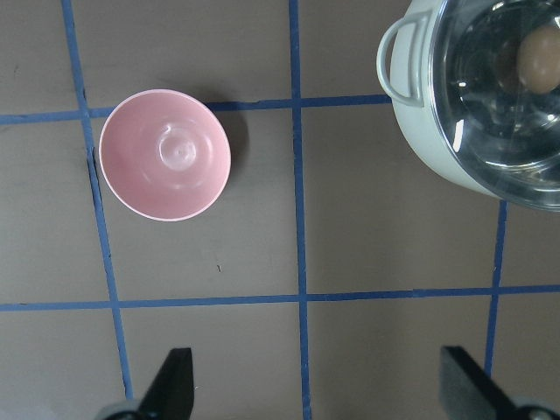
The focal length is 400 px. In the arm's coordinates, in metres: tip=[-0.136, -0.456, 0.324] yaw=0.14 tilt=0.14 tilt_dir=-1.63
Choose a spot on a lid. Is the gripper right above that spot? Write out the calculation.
Lid: at (494, 52)
Spot straight below the gripper: (300, 194)
Offset right in the image ≈ 0.184 m
Offset up in the image ≈ 0.147 m
Image right, in the arm's axes = (cos(yaw), sin(yaw)) = (cos(0.14), sin(0.14)) = (0.990, 0.140)
Image up, in the arm's axes = (-sin(yaw), cos(yaw)) = (-0.140, 0.990)
Move = offset right * image right + offset up * image up = 0.184 * (0.990, 0.140) + 0.147 * (-0.140, 0.990) = (0.162, 0.171) m
New position = tip + move = (-0.136, -0.456) + (0.162, 0.171) = (0.026, -0.285) m
Distance to move = sqrt(0.162^2 + 0.171^2) = 0.236 m
Lined up (within 0.02 m)? 0.236 >= 0.02, so no
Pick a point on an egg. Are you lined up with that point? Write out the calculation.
Egg: at (539, 48)
Spot straight below the gripper: (300, 194)
Offset right in the image ≈ 0.214 m
Offset up in the image ≈ 0.148 m
Image right, in the arm's axes = (cos(yaw), sin(yaw)) = (cos(0.14), sin(0.14)) = (0.990, 0.140)
Image up, in the arm's axes = (-sin(yaw), cos(yaw)) = (-0.140, 0.990)
Move = offset right * image right + offset up * image up = 0.214 * (0.990, 0.140) + 0.148 * (-0.140, 0.990) = (0.191, 0.176) m
New position = tip + move = (-0.136, -0.456) + (0.191, 0.176) = (0.055, -0.280) m
Distance to move = sqrt(0.191^2 + 0.176^2) = 0.260 m
Lined up (within 0.02 m)? 0.260 >= 0.02, so no
